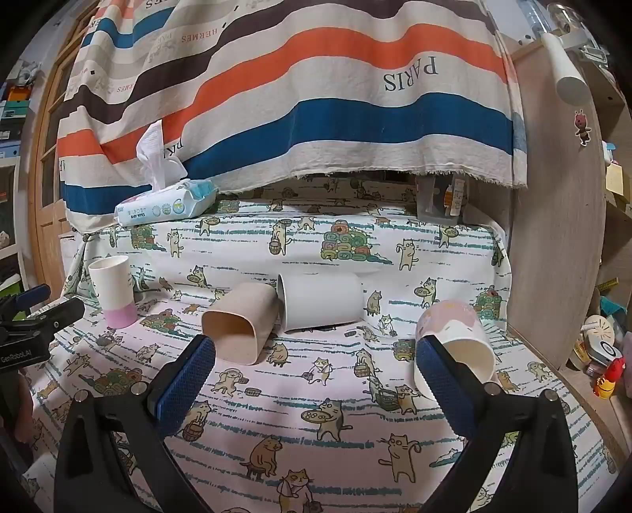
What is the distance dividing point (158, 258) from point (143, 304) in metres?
0.094

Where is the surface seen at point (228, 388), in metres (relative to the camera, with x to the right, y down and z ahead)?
(-0.090, 0.127, 0.217)

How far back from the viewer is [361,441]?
0.159m

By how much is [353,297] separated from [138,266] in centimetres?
43.2

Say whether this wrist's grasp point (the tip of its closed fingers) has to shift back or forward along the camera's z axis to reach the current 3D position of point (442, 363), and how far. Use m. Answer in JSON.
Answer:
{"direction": "back", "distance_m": 0.054}

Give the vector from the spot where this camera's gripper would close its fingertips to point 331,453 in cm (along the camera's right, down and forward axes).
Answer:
(1.1, 11.1, 2.0)

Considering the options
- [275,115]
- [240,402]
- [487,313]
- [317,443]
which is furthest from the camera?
[487,313]

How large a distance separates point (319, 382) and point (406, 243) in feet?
0.783

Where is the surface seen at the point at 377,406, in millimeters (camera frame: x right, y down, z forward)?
(58, 131, 195)

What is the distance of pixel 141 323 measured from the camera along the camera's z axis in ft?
1.025

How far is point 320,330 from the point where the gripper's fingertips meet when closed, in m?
0.213

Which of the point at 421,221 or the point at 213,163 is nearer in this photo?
the point at 421,221

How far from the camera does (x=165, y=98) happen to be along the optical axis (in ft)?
1.145

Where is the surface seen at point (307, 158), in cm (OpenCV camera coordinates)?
(-1.1, -14.6, 30.6)

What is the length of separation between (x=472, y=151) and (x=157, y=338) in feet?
1.681

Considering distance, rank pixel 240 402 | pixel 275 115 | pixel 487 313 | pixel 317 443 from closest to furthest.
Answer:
pixel 317 443 → pixel 240 402 → pixel 275 115 → pixel 487 313

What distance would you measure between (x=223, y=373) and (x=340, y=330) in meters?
0.172

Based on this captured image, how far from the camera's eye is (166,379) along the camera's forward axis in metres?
0.065

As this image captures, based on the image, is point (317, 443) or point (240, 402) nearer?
point (317, 443)

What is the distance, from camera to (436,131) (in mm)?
258

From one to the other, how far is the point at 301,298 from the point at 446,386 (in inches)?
9.49

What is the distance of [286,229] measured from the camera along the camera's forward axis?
365mm

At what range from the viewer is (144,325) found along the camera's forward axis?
312mm

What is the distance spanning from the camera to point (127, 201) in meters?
0.370

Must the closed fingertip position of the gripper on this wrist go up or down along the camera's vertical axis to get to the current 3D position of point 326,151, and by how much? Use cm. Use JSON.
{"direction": "up", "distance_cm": 19.1}

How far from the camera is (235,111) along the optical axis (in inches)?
13.81

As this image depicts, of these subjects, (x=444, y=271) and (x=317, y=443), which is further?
(x=444, y=271)
